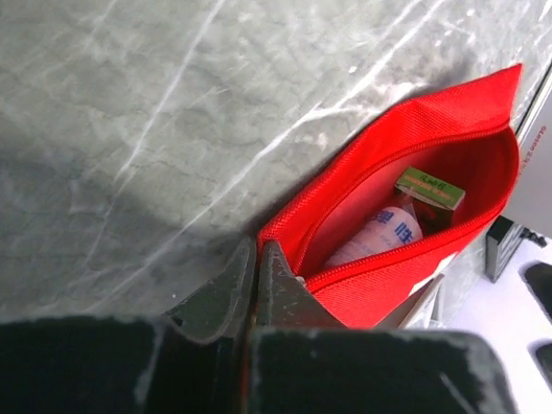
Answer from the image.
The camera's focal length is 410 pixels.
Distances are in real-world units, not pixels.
Prompt: how far between the spot at pixel (293, 48) and the spot at pixel (504, 225)
Response: 53.7 cm

Prompt: Camera distance of the spot at pixel (350, 314)?
Response: 18.0 cm

Prompt: So how far away from us is the spot at pixel (440, 74) in this picture?
Response: 21.1 cm

Prompt: The spot at pixel (302, 100) and the spot at pixel (37, 176): which one is nearer to the camera?
Response: the spot at pixel (37, 176)

Prompt: How far away does the spot at pixel (504, 225) sit from the point where this was shot?
Response: 55.8 cm

Prompt: From where this photo was taken, how far away is the spot at pixel (293, 48)?
Response: 12.5 cm

Prompt: Can you tell how far the spot at pixel (127, 101) is from the camera?
Response: 9.5 cm

Prompt: Give the 3D distance separating the spot at pixel (37, 176) and the spot at pixel (302, 100).
Response: 8.6 cm

